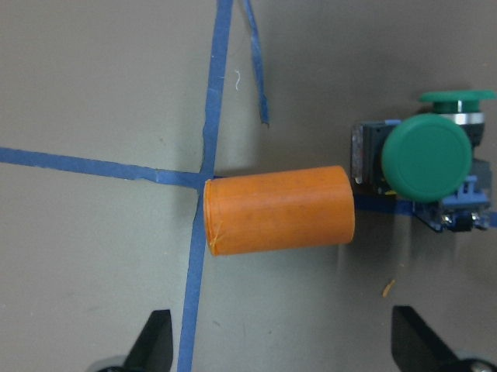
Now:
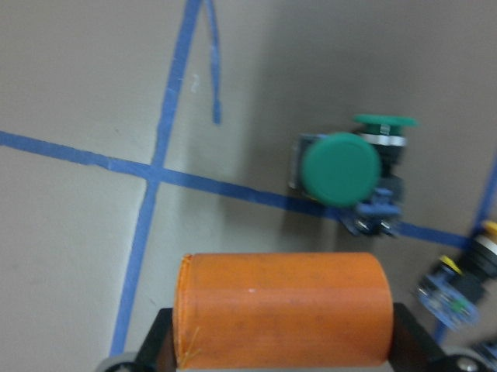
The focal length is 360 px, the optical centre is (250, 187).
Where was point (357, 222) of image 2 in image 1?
[441, 216]
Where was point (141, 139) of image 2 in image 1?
[187, 146]
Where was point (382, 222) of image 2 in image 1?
[472, 214]
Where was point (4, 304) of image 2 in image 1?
[62, 332]
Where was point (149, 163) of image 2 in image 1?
[198, 171]
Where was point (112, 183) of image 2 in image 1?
[160, 196]
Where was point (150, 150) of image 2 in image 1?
[198, 157]
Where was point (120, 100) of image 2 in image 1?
[161, 107]
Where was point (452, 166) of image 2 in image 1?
out of view
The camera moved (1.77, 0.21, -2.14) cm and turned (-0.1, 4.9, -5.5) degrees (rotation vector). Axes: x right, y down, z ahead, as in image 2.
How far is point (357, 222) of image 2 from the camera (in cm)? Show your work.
In image 1: (441, 216)
Lens distortion: small
With the camera's turn undone = (441, 216) rotated by (0.1, -4.9, 5.5) degrees = (400, 230)
Shift in x = 400 - 357 = 43 px
Pixels from centre = 400 - 250 = 150 px
Depth = (focal length * move right - pixels from centre * move ahead) / shift = (360 * 1.77 - 150 * (-2.14)) / 43 = (637.2 - (-321)) / 43 = 958.2 / 43 = 22.3 cm
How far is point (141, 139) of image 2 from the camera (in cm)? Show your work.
In image 1: (187, 146)
Lens distortion: small
With the camera's turn undone = (187, 146) rotated by (0.1, -4.9, 5.5) degrees = (159, 137)
Shift in x = 159 - 141 = 18 px
Pixels from centre = 159 - 250 = -91 px
Depth = (focal length * move right - pixels from centre * move ahead) / shift = (360 * 1.77 - (-91) * (-2.14)) / 18 = (637.2 - 194.74) / 18 = 442.46 / 18 = 24.6 cm
